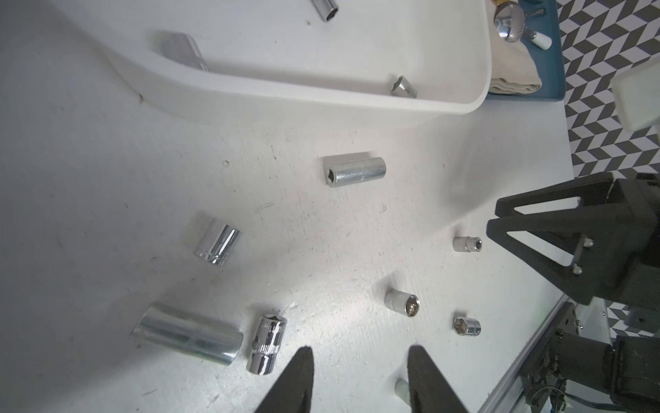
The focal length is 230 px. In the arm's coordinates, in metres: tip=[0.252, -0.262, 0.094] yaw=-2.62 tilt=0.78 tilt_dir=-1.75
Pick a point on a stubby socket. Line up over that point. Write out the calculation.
Stubby socket: at (266, 343)
Spot straight below the gripper: (286, 306)
Gap right in the picture ≈ -0.016 m
Gap up in the picture ≈ -0.015 m
Picture right, in the arm's axes = (cos(yaw), sin(yaw)) = (cos(-2.62), sin(-2.62)) = (-0.867, -0.498)
Picture up, in the arm's axes = (-sin(yaw), cos(yaw)) = (0.498, -0.867)
Move = gap right × picture right + gap up × picture up = -0.016 × (-0.867, -0.498) + (-0.015) × (0.498, -0.867) = (0.006, 0.021) m
Goal = tip + move = (0.252, -0.262) + (0.006, 0.021) = (0.258, -0.241) m
Distance to move = √(0.006² + 0.021²) = 0.022 m
Lined up before moving (within 0.02 m)? 0.022 ≥ 0.02, so no
